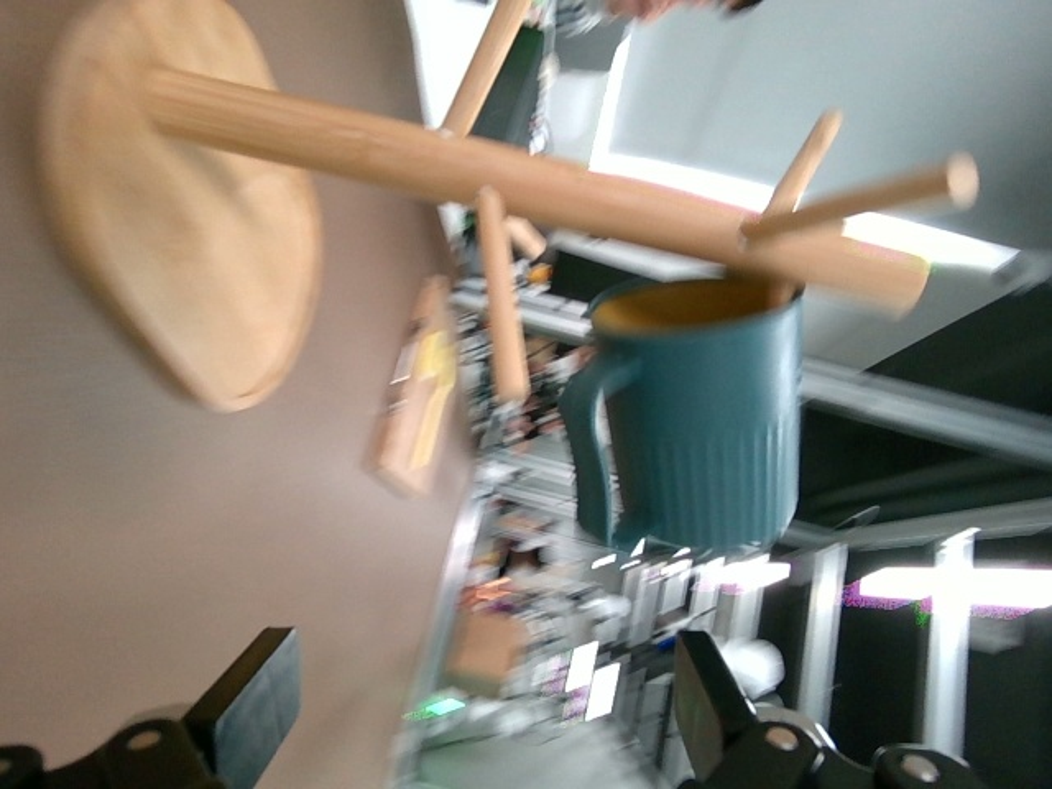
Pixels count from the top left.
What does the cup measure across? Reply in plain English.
About 8.6 centimetres.
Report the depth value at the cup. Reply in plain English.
21.3 centimetres, roughly.
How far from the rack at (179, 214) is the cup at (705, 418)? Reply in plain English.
Straight line: 22.1 centimetres.
